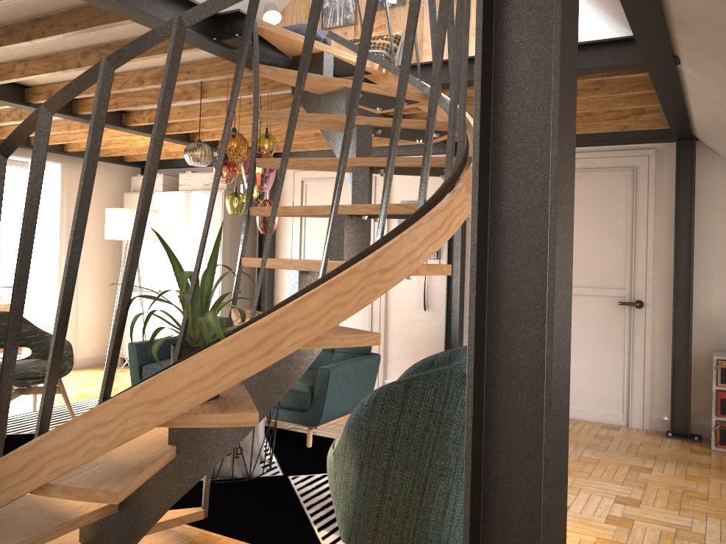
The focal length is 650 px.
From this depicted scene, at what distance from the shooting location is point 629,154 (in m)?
5.40

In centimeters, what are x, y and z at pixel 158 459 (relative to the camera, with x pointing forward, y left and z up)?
(223, 69, -63)

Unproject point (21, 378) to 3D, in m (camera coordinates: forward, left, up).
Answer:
(4.75, 2.46, -0.77)

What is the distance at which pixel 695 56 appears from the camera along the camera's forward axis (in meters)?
2.89

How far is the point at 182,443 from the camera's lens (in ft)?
7.85

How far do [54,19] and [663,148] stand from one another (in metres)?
4.53

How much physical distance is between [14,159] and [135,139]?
4.67 ft

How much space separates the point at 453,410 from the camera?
2716 mm

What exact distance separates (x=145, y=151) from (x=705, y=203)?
540cm

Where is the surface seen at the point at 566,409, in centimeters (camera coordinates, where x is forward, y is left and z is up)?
(109, -34, -23)

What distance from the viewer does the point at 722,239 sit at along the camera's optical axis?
5107mm

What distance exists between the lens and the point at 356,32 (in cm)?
664

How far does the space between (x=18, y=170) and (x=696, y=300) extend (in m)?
6.66

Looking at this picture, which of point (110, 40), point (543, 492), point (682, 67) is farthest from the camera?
point (110, 40)

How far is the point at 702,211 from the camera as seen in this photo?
5173 millimetres

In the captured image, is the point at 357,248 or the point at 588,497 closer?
the point at 357,248

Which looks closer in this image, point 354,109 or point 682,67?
point 354,109

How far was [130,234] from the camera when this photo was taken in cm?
578

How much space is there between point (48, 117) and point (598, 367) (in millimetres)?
4812

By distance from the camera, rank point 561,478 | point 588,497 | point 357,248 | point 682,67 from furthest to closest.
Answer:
point 588,497 > point 682,67 > point 357,248 > point 561,478

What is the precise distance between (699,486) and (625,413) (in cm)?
142

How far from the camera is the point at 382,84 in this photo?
384 centimetres

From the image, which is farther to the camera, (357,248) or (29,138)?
(29,138)
